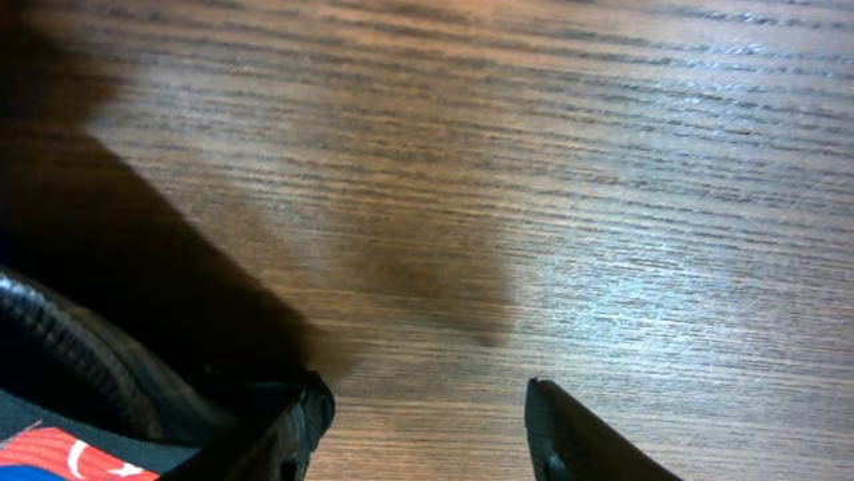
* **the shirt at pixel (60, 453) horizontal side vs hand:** Left.
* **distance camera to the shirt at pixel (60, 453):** 10 cm.
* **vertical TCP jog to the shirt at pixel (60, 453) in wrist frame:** 2 cm down.
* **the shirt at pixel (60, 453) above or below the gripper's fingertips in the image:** Below.
